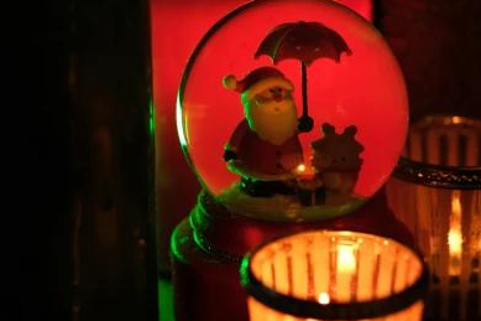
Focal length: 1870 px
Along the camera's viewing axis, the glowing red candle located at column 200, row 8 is 21.2 inches out.
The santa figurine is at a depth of 19.7 inches.
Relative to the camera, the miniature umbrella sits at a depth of 19.8 inches.
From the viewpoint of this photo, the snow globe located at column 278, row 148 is 19.7 inches away.
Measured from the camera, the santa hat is 19.7 inches away.
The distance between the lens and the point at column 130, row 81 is 18.9 inches.
